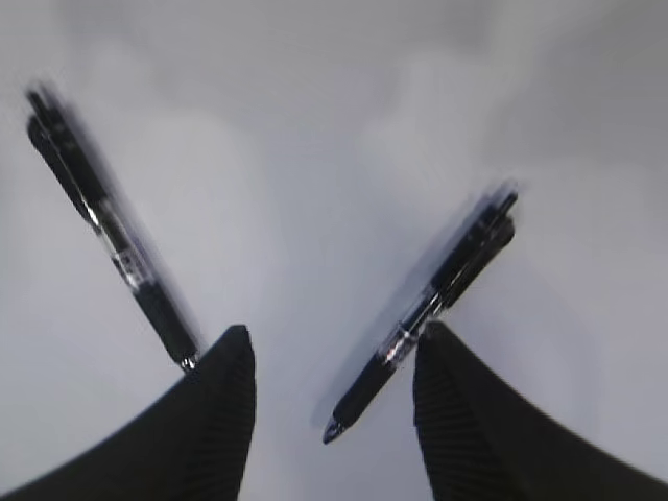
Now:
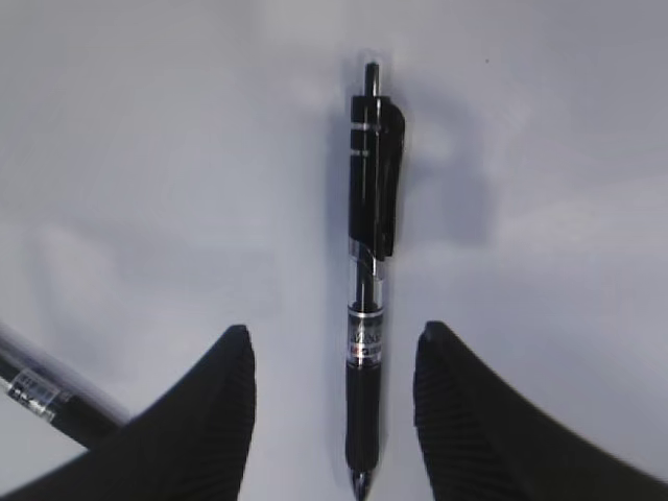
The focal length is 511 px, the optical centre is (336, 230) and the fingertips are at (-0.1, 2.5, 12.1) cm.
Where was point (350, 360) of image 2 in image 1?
[379, 355]
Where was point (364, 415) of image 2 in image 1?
[366, 393]
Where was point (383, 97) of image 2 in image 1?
[506, 218]
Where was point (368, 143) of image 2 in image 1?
[482, 239]
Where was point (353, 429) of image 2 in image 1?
[353, 398]
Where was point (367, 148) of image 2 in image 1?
[479, 241]
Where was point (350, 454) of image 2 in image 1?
[337, 411]
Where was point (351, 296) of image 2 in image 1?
[405, 317]
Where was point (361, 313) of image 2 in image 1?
[407, 333]
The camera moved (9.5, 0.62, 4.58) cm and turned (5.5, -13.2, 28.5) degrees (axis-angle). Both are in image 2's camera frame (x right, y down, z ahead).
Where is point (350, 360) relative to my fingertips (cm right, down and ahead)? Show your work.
In image 1: (379, 355)
Lens distortion: small
Corrected for the turn = (379, 355) rotated by (-5.5, 13.2, -28.5) degrees = (574, 346)
Shift in x = 574 - 350 = 224 px
Pixels from centre = 574 - 336 = 238 px
Depth = (focal length · move right - pixels from centre · move ahead) / shift = (511 · 9.5 - 238 · 4.58) / 224 = (4854.5 - 1090.04) / 224 = 3764.46 / 224 = 16.8 cm
Right of the camera = (x - centre x) · depth / focal length = (350 - 336) · 16.8 / 511 = 0.5 cm
Down from the camera = (y - centre y) · depth / focal length = (360 - 230) · 16.8 / 511 = 4.3 cm
From the fingertips = (right, down, depth) - fingertips = (0.5, 4.3, 16.8) - (-0.1, 2.5, 12.1) = (0.6, 1.8, 4.7) cm
Is that point where the fingertips would close? no
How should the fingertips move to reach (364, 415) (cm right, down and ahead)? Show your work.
In image 1: (366, 393)
Lens distortion: small
Corrected for the turn = (366, 393) rotated by (-5.5, 13.2, -28.5) degrees = (582, 390)
Shift in x = 582 - 364 = 218 px
Pixels from centre = 582 - 336 = 246 px
Depth = (focal length · move right - pixels from centre · move ahead) / shift = (511 · 9.5 - 246 · 4.58) / 218 = (4854.5 - 1126.68) / 218 = 3727.82 / 218 = 17.1 cm
Right of the camera = (x - centre x) · depth / focal length = (364 - 336) · 17.1 / 511 = 0.9 cm
Down from the camera = (y - centre y) · depth / focal length = (415 - 230) · 17.1 / 511 = 6.2 cm
From the fingertips = (right, down, depth) - fingertips = (0.9, 6.2, 17.1) - (-0.1, 2.5, 12.1) = (1.0, 3.7, 5.0) cm
Is that point where the fingertips would close? no
